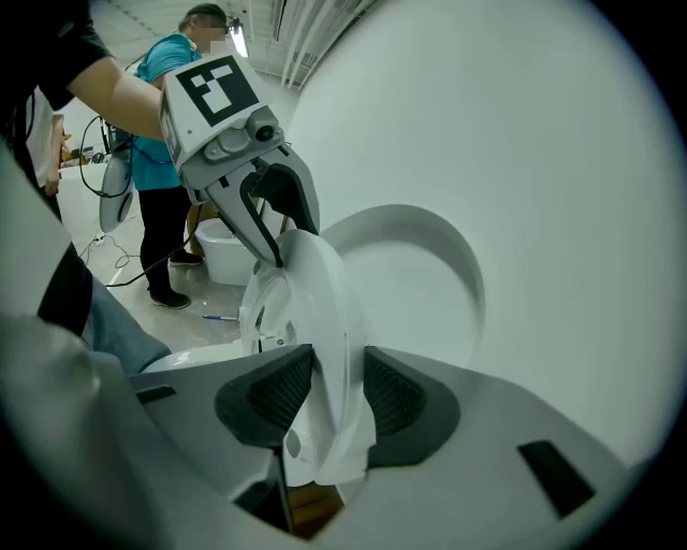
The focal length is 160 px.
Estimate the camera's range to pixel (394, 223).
around 23.3 cm

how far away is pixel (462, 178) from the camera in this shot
around 19.0 cm

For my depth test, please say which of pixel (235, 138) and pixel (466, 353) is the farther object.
pixel (466, 353)

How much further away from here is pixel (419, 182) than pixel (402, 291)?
around 4.6 cm

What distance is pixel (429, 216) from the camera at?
around 17.7 cm

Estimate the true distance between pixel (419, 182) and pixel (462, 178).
around 8.1 cm

